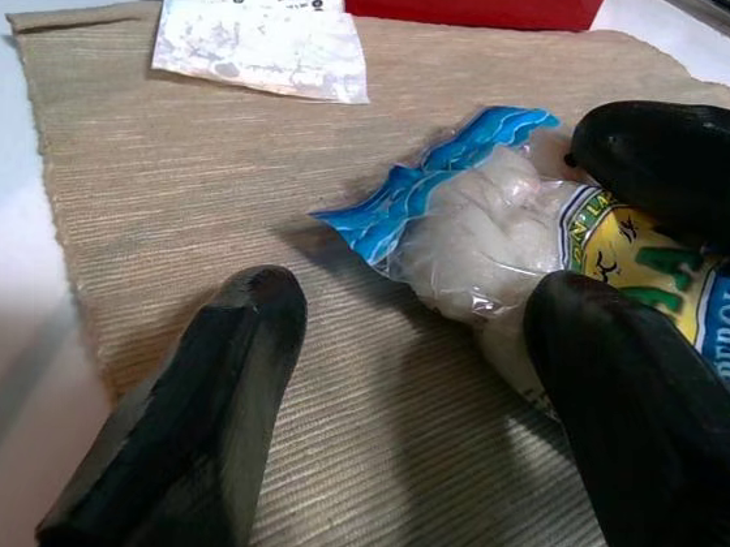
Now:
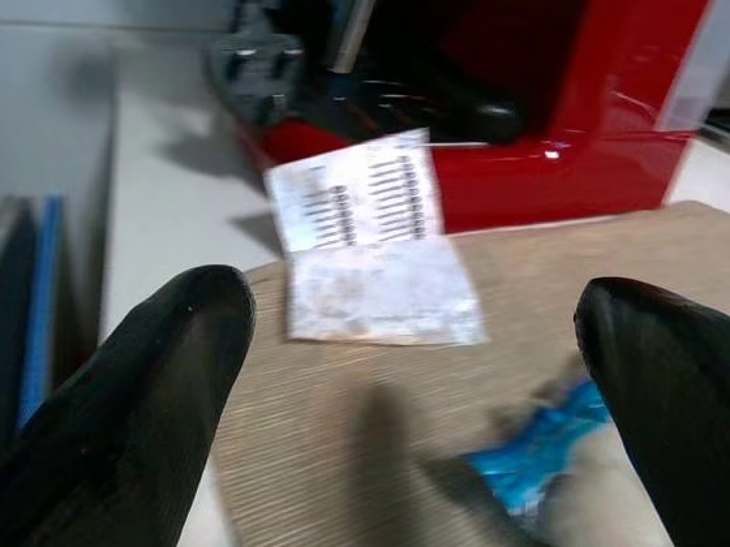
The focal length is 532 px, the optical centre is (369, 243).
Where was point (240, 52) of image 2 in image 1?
out of view
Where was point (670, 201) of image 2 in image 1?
[596, 28]
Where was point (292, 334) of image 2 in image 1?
[153, 65]
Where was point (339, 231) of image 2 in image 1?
out of view
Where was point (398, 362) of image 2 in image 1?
[268, 107]
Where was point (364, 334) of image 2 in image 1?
[234, 77]
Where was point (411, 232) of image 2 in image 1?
[308, 4]
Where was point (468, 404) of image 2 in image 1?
[334, 146]
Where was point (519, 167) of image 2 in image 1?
out of view
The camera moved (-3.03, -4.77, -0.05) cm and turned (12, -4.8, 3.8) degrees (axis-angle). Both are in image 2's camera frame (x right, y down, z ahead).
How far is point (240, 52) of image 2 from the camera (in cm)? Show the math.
Same point in image 1: out of view, so can't triangulate
Depth by eye ≈ 23.5 cm
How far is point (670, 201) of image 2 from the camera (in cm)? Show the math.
Same point in image 1: (596, 28)
Lens distortion: small
Corrected for the turn = (596, 28) rotated by (-12, 4.8, -3.8) degrees = (623, 128)
Disparity in y = 128 − 201 = -73 px
Pixels from centre = 128 − 243 = -115 px
Depth = (focal length × move down − pixels from centre × move ahead) ÷ disparity = (532 × (-4.77) − (-115) × (-0.05)) ÷ (-73) = (-2537.64 − 5.75) ÷ (-73) = -2543.39 ÷ (-73) = 34.8 cm
